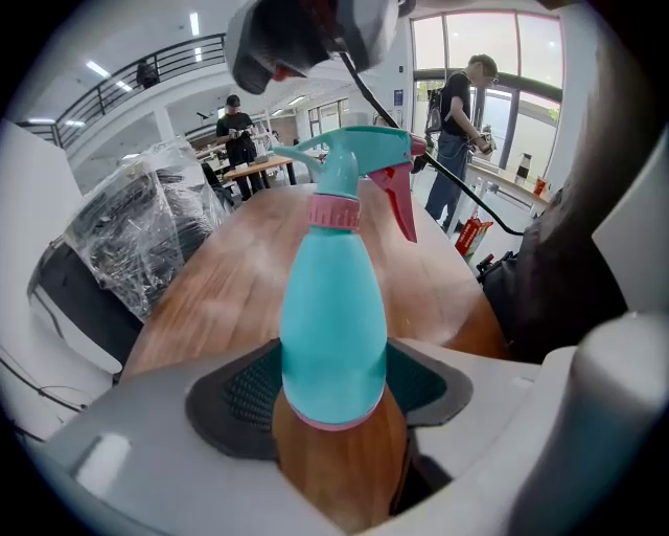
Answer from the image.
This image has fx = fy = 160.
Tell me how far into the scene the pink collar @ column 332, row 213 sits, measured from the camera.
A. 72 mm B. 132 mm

A.

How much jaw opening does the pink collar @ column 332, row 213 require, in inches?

0.6 in

